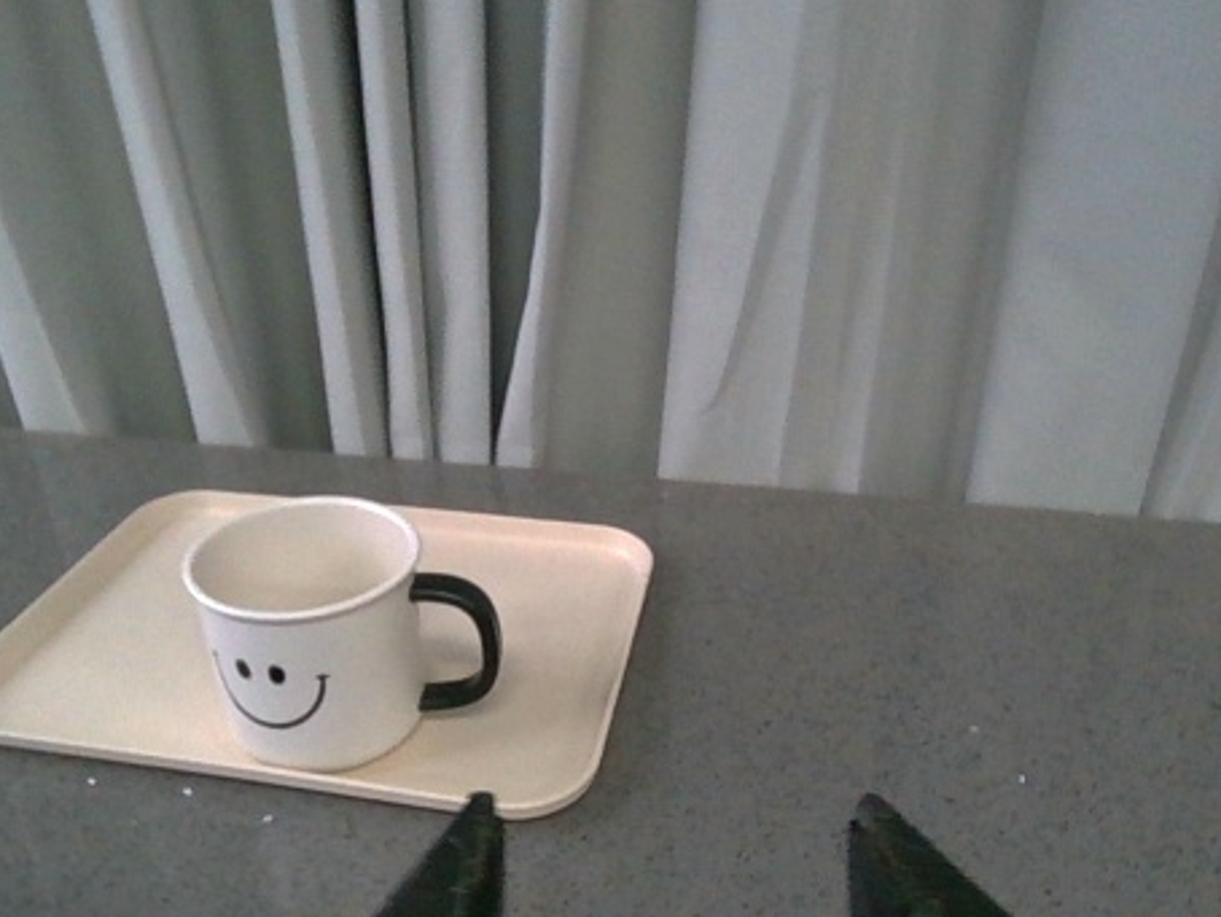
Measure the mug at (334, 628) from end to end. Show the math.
Physical size ≈ 10.8 cm
Endpoints: (214, 669), (471, 583)
Size in pixels = sqrt((471 - 214)^2 + (669 - 583)^2) = 271 px
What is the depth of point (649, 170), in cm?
60.0
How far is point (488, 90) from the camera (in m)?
0.580
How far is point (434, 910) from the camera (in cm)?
8.0
